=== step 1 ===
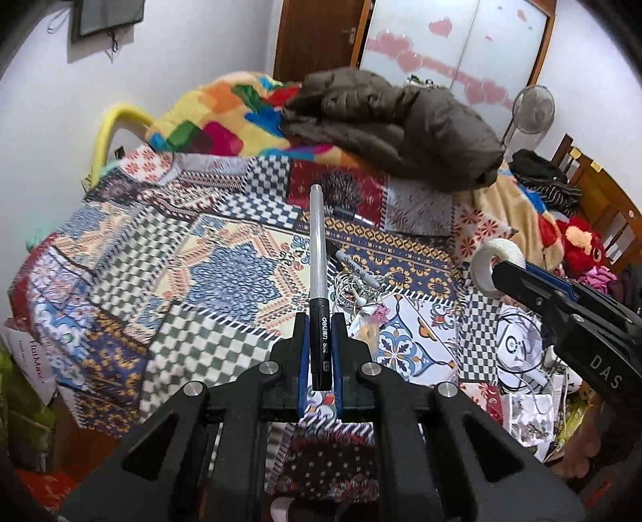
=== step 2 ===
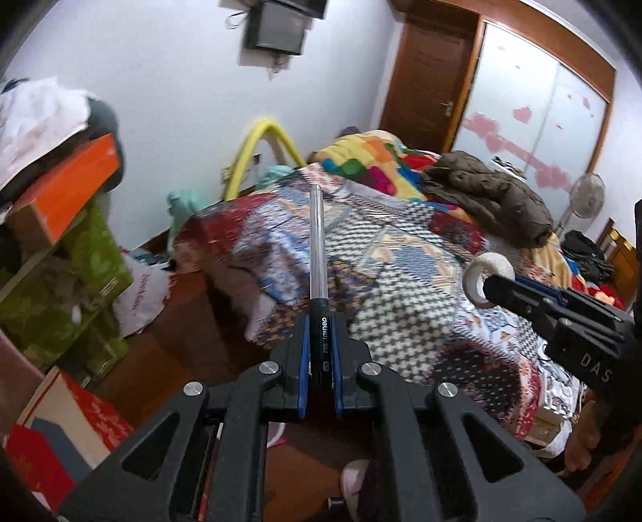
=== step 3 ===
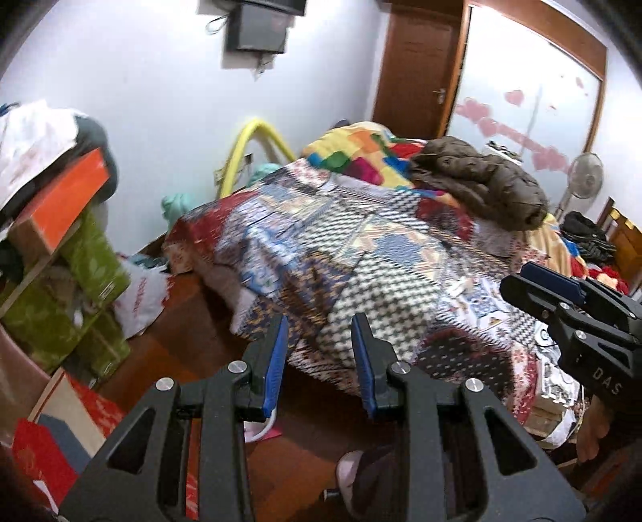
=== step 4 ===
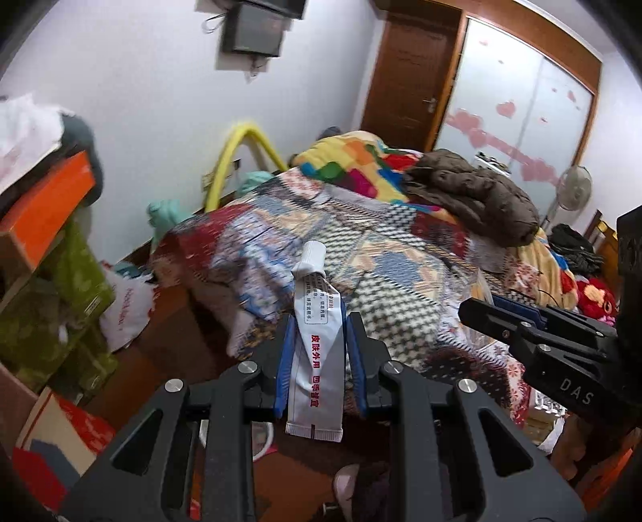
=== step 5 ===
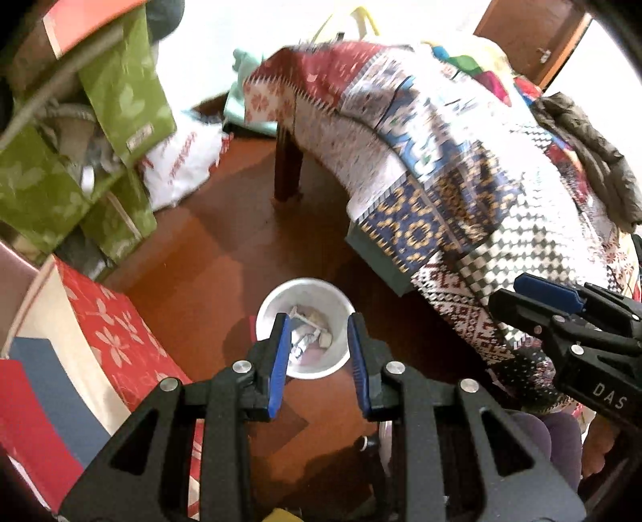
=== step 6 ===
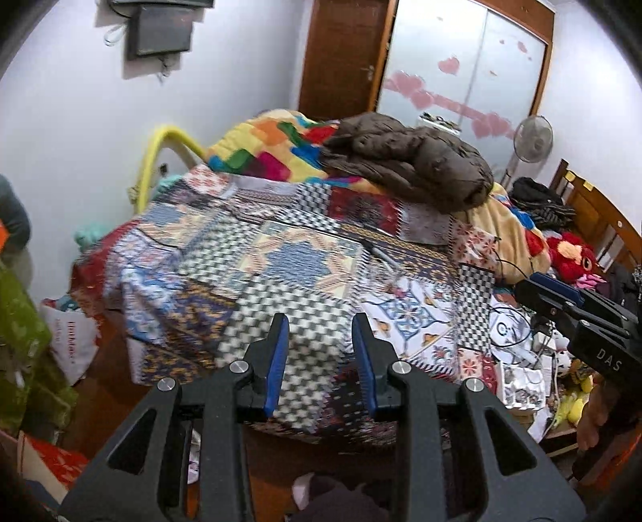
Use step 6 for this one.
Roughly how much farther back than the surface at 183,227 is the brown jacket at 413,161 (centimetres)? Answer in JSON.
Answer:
{"result_cm": 9.7}
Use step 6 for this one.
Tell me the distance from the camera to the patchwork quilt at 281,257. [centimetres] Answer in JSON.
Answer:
{"result_cm": 49.6}
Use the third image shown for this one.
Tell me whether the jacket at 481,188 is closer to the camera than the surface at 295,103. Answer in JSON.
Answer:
{"result": true}
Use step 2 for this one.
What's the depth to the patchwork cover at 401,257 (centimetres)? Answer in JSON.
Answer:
{"result_cm": 57.9}
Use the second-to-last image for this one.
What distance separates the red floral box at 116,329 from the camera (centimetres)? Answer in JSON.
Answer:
{"result_cm": 33.6}
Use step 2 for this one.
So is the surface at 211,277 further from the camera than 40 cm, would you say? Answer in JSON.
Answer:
{"result": true}
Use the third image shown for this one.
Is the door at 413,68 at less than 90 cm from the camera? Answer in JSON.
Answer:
{"result": false}
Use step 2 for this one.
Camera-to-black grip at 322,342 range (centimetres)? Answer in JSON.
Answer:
{"result_cm": 10.9}
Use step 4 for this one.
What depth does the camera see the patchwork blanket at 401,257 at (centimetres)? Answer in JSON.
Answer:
{"result_cm": 60.9}
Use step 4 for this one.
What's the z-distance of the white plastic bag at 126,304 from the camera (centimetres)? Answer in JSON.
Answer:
{"result_cm": 66.8}
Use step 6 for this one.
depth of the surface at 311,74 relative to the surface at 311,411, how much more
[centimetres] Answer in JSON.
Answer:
{"result_cm": 191.2}
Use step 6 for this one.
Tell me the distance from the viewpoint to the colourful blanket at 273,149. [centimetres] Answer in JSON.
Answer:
{"result_cm": 78.8}
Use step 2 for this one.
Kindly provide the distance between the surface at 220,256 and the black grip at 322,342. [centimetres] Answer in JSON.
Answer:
{"result_cm": 48.0}
